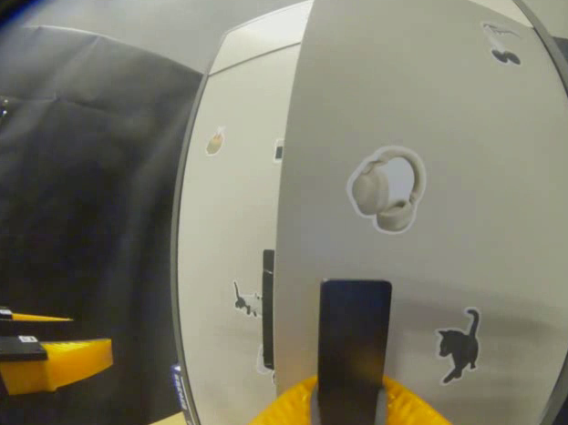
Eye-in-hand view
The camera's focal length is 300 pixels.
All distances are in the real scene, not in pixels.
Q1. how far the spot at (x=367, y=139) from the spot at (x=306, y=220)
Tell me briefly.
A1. About 5.4 cm apart.

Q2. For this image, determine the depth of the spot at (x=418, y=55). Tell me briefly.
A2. 14.1 cm or so.

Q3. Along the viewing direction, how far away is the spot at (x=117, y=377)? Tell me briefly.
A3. Maybe 50.5 cm.

